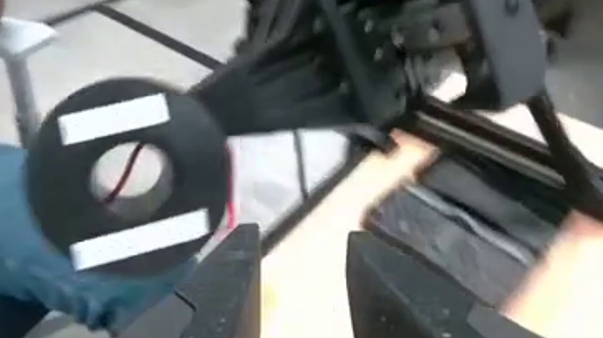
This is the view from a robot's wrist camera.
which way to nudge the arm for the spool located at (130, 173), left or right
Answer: Left.
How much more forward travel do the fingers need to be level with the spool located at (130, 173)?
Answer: 2.7in forward.
